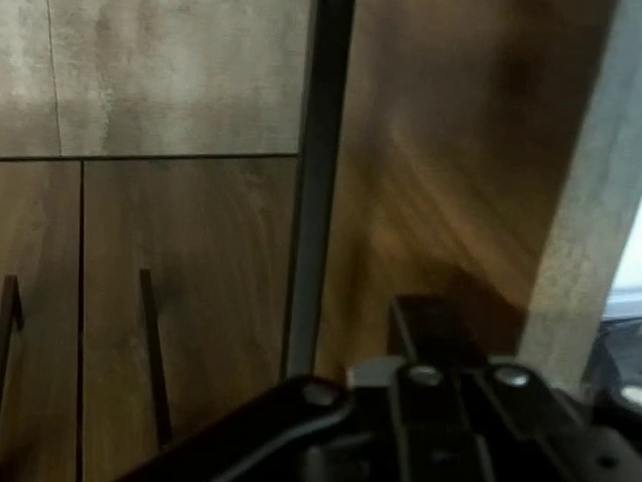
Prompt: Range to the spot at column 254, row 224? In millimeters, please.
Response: Approx. 780 mm

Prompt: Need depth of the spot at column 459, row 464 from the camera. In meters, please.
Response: Approx. 0.097 m

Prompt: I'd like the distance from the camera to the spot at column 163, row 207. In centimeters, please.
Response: Approx. 79.6 cm

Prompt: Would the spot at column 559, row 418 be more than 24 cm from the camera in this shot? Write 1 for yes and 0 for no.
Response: 0

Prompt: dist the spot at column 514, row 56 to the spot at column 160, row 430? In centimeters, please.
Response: Approx. 39.5 cm

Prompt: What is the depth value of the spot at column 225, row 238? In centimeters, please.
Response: Approx. 74.4 cm

